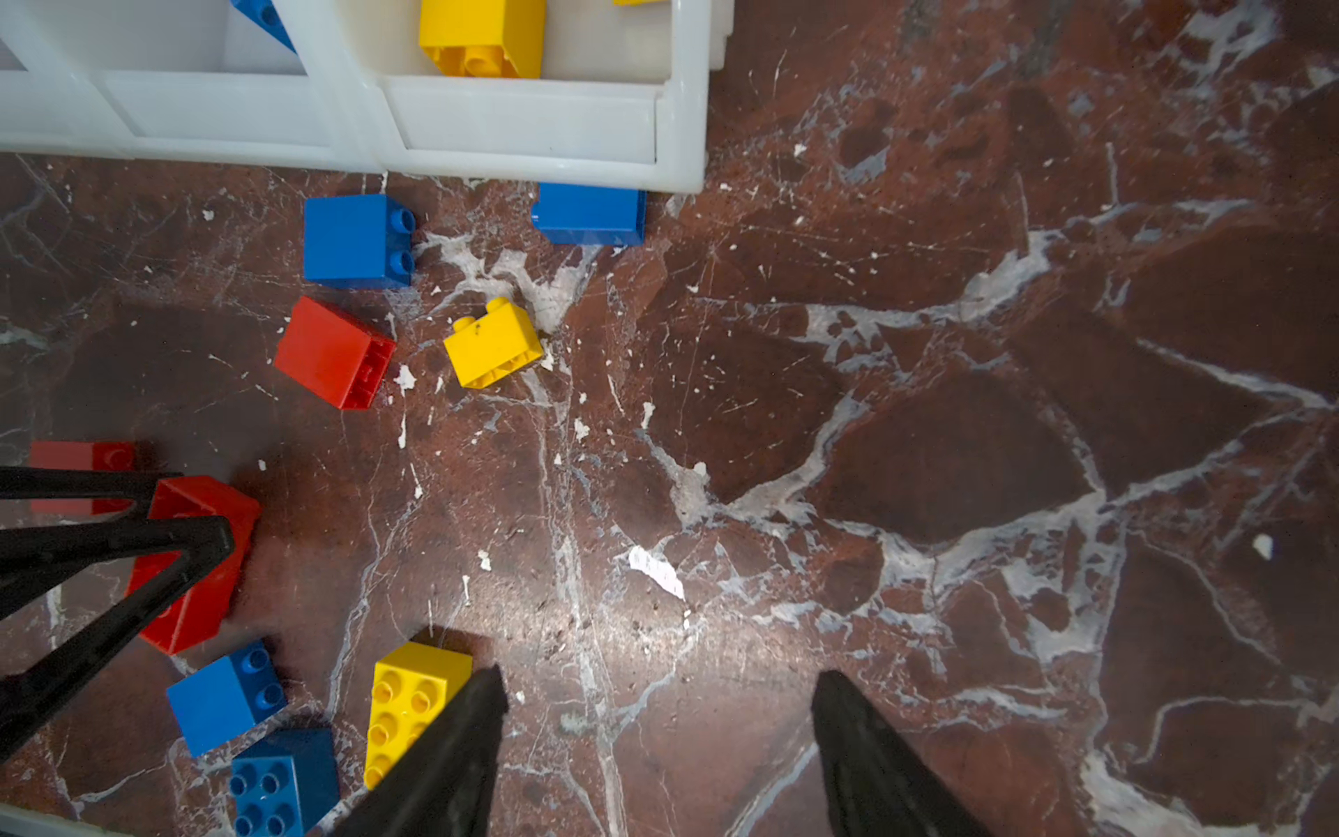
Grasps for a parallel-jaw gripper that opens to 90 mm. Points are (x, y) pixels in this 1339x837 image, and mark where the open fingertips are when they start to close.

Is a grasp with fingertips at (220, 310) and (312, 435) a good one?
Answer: No

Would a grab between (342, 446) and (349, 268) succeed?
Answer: No

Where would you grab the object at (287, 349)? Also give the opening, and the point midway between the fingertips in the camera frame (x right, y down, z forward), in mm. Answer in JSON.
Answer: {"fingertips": [[315, 409], [400, 320]], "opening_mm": 55, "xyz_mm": [-130, -22, 207]}

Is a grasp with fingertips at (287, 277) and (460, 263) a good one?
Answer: Yes

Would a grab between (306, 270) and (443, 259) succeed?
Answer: Yes

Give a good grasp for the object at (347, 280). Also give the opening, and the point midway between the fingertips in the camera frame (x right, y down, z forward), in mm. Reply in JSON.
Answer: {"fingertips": [[290, 264], [455, 271]], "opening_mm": 82, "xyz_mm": [-123, -62, 205]}

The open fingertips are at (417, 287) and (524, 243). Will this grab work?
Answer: No

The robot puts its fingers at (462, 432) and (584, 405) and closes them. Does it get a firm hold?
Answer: No

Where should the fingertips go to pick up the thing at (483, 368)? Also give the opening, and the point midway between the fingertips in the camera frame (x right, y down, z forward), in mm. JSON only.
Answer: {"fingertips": [[476, 288], [522, 397]], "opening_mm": 47, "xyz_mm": [-64, -30, 195]}

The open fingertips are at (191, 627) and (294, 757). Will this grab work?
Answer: No

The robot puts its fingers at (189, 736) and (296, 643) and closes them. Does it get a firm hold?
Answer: Yes

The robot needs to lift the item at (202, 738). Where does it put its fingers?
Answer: [[181, 740], [285, 605]]

